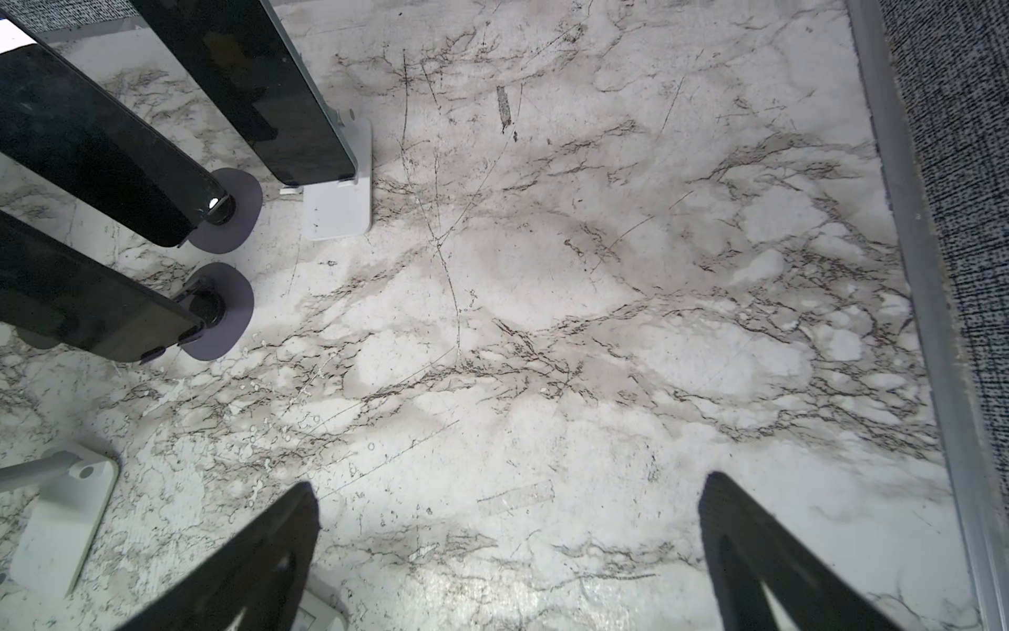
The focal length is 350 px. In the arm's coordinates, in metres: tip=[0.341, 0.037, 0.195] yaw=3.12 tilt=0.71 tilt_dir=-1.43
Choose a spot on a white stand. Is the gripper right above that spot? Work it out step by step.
White stand: pixel (75, 474)
Where the gripper would land: (519, 431)
Offset right in the picture ≈ -0.366 m
Offset up in the picture ≈ -0.035 m
Picture right, in the arm's axes = (cos(yaw), sin(yaw)) = (cos(3.12), sin(3.12)) = (-1.000, 0.022)
Picture up, in the arm's axes = (-sin(yaw), cos(yaw)) = (-0.022, -1.000)
Move = offset right × picture right + offset up × picture up = -0.366 × (-1.000, 0.022) + (-0.035) × (-0.022, -1.000) = (0.367, 0.027) m
Target = tip + move = (0.341, 0.037) + (0.367, 0.027) = (0.708, 0.064) m
Distance to move = √(0.367² + 0.027²) = 0.368 m
Lined up (within 0.02 m)? 0.368 ≥ 0.02, so no
